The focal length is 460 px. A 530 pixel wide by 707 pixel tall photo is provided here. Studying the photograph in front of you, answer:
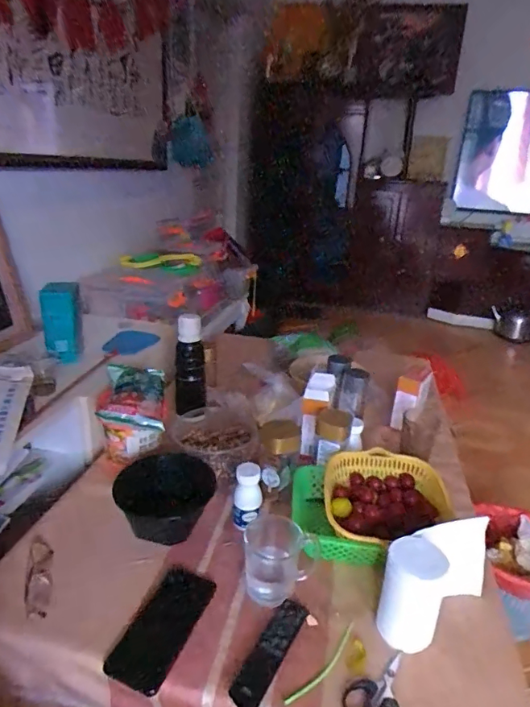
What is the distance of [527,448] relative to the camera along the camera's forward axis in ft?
6.262

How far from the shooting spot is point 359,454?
83.5 centimetres

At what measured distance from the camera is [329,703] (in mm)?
540

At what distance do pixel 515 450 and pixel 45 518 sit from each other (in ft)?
5.970

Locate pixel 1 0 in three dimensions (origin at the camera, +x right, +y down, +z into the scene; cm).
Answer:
(-44.0, -58.9, 73.1)

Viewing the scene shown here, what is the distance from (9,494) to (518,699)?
0.873 metres

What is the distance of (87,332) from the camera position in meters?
1.364

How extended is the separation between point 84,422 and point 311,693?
0.646m

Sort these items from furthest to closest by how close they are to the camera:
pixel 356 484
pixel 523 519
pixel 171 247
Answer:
pixel 171 247 > pixel 523 519 > pixel 356 484

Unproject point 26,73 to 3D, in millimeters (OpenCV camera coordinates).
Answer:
(-587, -688, 1086)

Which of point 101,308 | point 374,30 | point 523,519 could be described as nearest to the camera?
point 523,519

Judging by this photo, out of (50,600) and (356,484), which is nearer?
(50,600)

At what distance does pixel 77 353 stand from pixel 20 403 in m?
0.334

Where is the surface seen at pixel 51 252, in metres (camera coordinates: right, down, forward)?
(-0.813, -0.387, 1.712)

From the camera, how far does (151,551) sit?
2.358 feet

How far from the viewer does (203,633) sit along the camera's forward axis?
614mm

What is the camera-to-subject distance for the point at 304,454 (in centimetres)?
96.0

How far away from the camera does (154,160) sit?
5.155ft

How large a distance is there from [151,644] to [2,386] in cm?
50.5

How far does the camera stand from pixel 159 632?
1.974 feet

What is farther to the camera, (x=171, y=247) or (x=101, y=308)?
(x=171, y=247)

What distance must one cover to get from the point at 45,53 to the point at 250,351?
93.2cm

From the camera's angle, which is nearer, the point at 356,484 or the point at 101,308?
the point at 356,484
